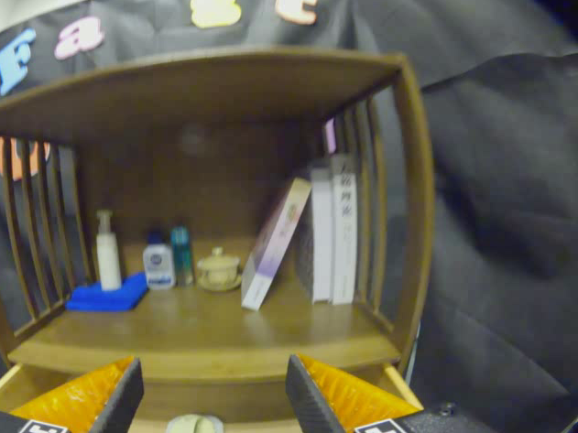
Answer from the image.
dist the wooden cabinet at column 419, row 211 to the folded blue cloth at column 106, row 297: 51 cm
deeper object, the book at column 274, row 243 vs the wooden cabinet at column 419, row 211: the book
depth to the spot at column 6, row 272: 75 cm
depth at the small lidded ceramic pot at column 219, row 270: 52 cm
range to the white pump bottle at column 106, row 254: 50 cm
